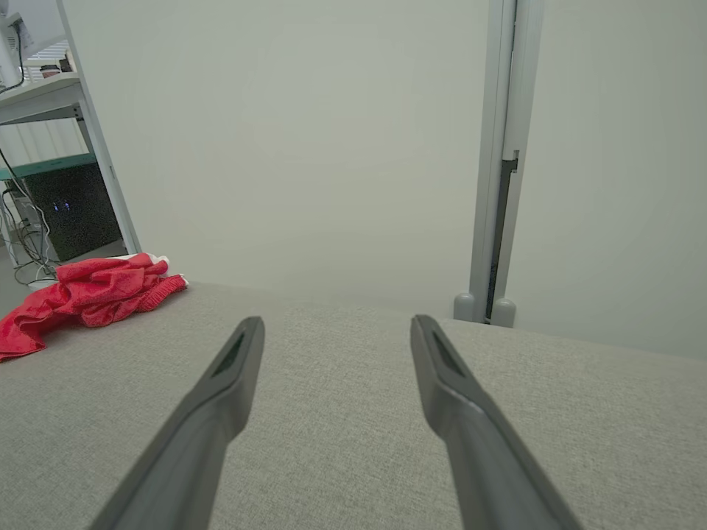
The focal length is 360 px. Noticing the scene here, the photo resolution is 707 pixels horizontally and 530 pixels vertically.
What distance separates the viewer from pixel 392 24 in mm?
604

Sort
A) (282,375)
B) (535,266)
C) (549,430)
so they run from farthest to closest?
(535,266)
(282,375)
(549,430)

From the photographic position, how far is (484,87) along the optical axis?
58.3 cm

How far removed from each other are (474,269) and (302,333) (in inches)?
16.54

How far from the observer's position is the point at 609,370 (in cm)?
30.8

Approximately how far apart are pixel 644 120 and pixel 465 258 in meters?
0.310

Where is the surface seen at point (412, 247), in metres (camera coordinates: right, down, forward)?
(0.114, -0.033, 0.719)

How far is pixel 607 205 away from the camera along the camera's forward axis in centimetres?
56.5

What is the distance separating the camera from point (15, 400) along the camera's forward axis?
295 mm

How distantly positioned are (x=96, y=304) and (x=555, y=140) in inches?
26.14

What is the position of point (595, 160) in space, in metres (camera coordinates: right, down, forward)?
(0.350, -0.151, 0.554)

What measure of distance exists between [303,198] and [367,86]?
246mm

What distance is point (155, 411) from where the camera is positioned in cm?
27.1

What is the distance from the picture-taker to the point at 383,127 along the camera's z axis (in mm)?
665

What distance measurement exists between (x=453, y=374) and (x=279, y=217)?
0.776 metres

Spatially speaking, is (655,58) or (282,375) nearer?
(282,375)

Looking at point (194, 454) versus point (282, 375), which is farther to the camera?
point (282, 375)

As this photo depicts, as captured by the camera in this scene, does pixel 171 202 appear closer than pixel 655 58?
No

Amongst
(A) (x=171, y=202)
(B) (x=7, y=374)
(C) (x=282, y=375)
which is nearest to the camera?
(C) (x=282, y=375)

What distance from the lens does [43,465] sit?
0.746 ft

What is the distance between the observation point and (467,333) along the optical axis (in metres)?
0.375

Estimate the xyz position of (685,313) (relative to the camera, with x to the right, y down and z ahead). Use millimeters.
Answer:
(507, 74, 565)

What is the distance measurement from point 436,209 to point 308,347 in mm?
421
